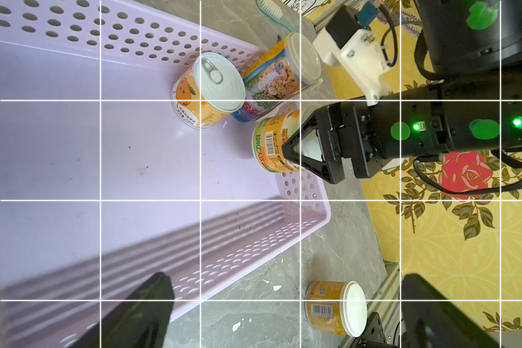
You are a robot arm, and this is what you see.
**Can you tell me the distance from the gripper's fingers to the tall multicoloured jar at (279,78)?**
Right now, the tall multicoloured jar at (279,78) is 26.3 centimetres from the gripper tips.

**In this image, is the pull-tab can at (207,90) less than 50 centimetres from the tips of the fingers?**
Yep.

